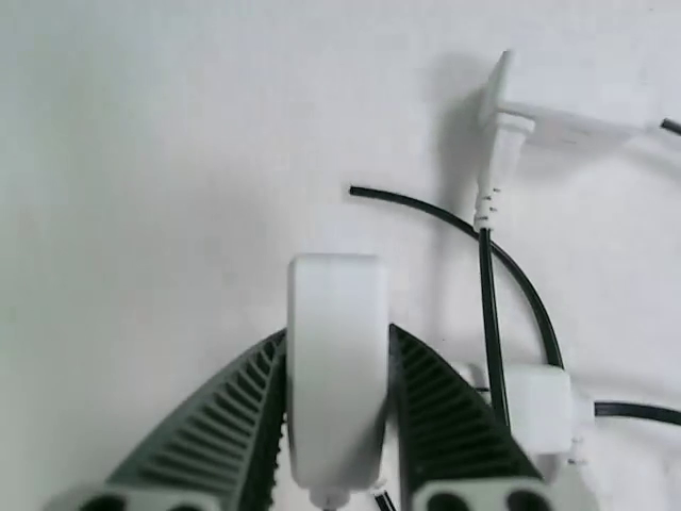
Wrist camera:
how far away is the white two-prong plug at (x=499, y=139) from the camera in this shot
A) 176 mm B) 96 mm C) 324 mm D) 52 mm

A)

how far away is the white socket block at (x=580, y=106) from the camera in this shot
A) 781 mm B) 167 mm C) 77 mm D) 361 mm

B)

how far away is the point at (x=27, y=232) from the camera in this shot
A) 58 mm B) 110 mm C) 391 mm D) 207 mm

D)

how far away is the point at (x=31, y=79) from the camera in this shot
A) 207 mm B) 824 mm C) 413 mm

A)

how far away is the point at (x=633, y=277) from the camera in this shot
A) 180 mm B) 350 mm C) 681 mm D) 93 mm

A)

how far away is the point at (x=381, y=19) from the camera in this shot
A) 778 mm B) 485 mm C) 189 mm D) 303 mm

C)

